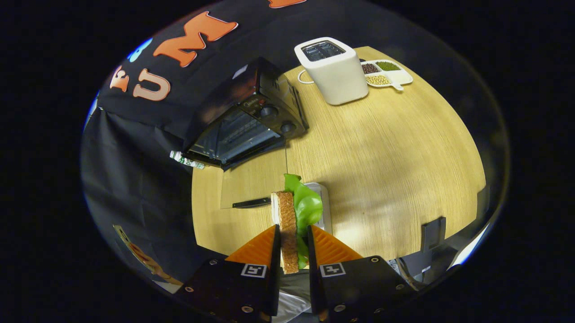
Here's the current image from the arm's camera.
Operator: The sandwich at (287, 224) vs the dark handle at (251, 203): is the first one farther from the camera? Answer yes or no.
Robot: no
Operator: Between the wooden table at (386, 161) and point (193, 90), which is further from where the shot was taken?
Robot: Probably point (193, 90).
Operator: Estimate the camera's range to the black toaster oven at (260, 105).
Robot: Maybe 24.0cm.
